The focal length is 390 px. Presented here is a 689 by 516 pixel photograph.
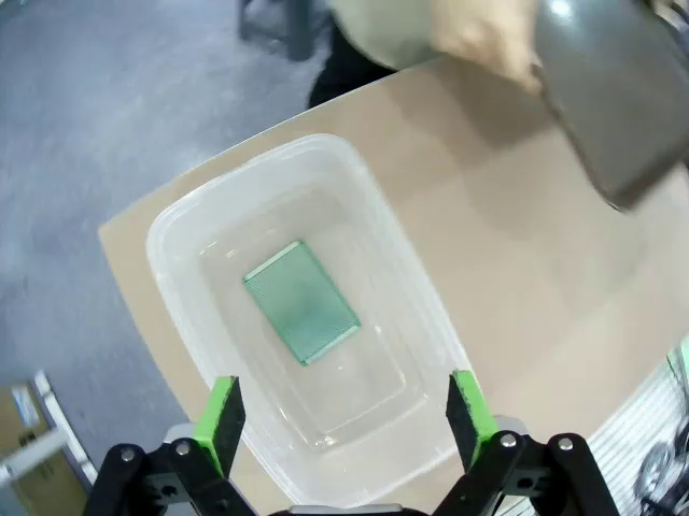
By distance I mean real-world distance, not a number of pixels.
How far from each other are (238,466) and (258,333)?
16.6cm

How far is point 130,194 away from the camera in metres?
1.243

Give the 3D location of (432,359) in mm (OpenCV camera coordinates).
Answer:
(94, 104, 404)

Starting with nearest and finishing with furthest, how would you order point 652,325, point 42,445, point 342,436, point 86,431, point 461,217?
1. point 342,436
2. point 461,217
3. point 652,325
4. point 42,445
5. point 86,431

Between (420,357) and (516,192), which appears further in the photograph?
(516,192)

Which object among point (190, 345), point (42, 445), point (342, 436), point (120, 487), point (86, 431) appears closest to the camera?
point (120, 487)

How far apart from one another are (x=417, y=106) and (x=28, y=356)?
1.636 metres

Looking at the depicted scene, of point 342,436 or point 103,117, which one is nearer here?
point 342,436

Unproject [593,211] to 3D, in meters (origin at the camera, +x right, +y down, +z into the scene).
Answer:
(0.359, -0.075, 0.478)

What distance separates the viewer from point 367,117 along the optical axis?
445 mm

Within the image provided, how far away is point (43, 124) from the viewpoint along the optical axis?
1.206 meters

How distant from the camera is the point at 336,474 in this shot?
15.08 inches

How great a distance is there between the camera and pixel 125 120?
1251mm

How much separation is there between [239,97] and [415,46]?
3.216ft

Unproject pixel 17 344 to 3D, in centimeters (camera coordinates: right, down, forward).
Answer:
(-133.3, 33.3, 115.2)

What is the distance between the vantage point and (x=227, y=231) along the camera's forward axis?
415 millimetres

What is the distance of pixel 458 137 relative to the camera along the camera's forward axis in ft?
1.501

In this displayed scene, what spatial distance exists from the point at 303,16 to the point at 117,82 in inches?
31.03

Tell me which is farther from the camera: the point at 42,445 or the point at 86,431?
the point at 86,431

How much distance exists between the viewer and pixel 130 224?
16.16 inches

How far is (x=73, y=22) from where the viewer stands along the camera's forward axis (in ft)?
4.027

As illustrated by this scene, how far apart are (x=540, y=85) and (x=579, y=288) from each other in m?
0.315

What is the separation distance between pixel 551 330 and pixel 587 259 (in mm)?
116
